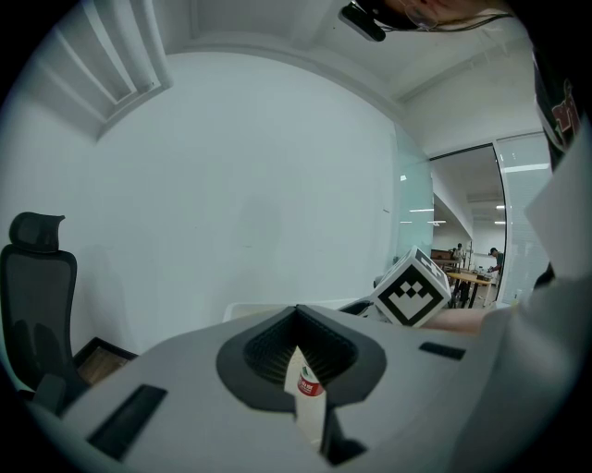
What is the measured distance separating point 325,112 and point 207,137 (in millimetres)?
828

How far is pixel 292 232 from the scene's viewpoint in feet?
2.61

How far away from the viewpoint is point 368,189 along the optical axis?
98.8 centimetres

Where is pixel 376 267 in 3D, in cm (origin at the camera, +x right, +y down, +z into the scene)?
(68.3, 26.2, 107.2)

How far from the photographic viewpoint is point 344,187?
906 millimetres

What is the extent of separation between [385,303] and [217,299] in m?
0.80

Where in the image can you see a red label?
(310, 388)

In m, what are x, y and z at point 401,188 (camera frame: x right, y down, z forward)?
(0.969, -0.440, 1.067)

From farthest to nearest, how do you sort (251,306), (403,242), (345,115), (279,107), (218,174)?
1. (403,242)
2. (345,115)
3. (279,107)
4. (218,174)
5. (251,306)

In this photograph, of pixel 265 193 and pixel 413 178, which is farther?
pixel 413 178

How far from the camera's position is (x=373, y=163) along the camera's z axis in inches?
39.36

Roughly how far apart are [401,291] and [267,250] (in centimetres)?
68.6

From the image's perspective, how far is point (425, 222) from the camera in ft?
4.05

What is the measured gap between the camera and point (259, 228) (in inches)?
28.74

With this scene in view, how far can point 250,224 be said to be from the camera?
0.71 metres

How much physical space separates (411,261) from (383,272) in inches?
48.42

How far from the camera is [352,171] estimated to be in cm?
92.6

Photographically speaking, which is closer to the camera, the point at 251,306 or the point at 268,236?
the point at 251,306
